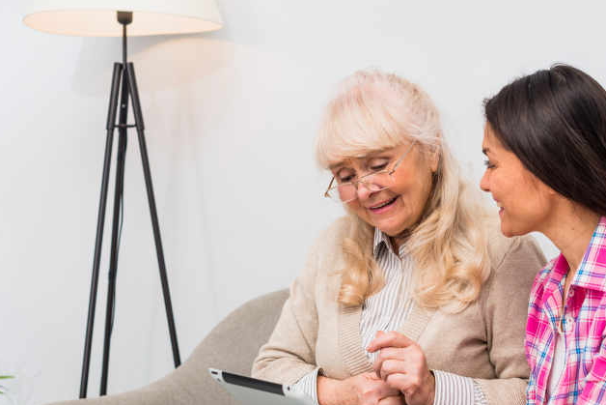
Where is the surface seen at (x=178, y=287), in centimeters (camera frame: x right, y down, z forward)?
(-41, 28, 256)

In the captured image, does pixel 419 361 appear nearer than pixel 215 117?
Yes

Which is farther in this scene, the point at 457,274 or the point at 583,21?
the point at 583,21

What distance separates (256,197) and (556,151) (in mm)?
1413

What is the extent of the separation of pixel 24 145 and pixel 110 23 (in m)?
0.66

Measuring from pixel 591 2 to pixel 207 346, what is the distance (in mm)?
1287

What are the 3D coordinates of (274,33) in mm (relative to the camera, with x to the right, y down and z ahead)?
(-83, -505, 2362)

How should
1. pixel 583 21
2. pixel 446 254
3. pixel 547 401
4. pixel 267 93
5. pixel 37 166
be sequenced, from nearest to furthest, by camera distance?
pixel 547 401 < pixel 446 254 < pixel 583 21 < pixel 267 93 < pixel 37 166

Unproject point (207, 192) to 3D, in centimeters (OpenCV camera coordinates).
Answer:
(-30, -3, 250)

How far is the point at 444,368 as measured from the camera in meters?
1.37

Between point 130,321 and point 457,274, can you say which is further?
point 130,321

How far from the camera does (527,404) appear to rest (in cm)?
125

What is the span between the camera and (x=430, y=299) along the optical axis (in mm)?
1397

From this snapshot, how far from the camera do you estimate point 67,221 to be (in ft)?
9.07

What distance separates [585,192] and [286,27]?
1.43 meters

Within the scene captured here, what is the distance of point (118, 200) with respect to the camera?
2.38 m

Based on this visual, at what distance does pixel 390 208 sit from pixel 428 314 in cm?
21

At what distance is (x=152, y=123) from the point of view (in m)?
2.61

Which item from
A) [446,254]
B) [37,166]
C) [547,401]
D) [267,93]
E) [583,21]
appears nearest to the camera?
[547,401]

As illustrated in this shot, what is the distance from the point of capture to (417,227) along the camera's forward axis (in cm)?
149

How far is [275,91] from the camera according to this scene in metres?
2.36

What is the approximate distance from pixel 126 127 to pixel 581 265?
1.63 metres

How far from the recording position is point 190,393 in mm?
1920
